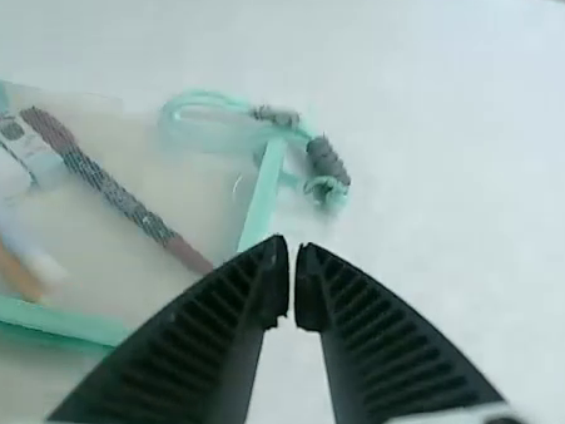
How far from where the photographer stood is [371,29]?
1.547 ft

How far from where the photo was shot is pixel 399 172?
372 millimetres

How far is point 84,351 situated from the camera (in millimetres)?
277

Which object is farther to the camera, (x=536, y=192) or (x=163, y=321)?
(x=536, y=192)

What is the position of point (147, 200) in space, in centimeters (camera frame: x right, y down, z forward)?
(-7.8, -0.7, 33.5)

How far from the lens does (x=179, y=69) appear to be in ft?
1.343

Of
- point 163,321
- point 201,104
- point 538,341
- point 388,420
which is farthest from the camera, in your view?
point 201,104

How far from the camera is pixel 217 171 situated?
0.355 m

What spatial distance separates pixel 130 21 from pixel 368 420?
41.3 centimetres

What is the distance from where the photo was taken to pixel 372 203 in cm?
35.3

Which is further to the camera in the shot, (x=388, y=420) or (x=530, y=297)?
(x=530, y=297)

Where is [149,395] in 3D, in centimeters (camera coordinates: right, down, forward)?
(-2.0, 2.8, 9.0)

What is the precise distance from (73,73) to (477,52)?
0.320 metres

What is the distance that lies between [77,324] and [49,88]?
0.576 feet

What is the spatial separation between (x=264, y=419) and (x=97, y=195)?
15.8 cm

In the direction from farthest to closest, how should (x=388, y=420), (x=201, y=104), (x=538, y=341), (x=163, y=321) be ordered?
(x=201, y=104) > (x=538, y=341) > (x=163, y=321) > (x=388, y=420)

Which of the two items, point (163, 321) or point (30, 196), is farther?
point (30, 196)

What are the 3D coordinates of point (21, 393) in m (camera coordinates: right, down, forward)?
(-0.114, 0.079, 0.264)

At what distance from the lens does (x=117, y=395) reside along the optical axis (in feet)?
0.291

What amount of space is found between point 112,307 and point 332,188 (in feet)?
0.469

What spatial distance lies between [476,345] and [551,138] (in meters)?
0.198

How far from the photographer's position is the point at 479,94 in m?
0.434

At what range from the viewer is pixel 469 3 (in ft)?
1.697
